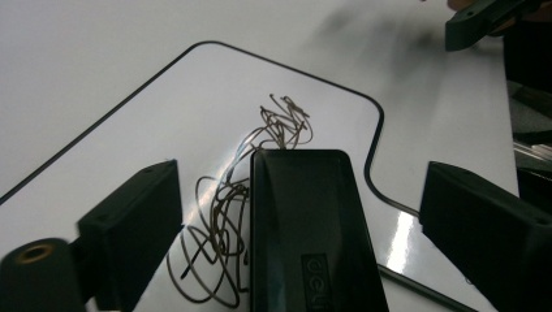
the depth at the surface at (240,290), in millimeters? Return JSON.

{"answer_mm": 125}

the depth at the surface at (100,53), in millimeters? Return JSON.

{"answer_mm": 222}

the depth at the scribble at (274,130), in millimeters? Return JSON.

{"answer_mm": 185}

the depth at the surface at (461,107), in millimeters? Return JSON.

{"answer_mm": 226}

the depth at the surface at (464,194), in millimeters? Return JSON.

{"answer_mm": 74}

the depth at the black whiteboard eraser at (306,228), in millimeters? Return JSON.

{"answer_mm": 114}

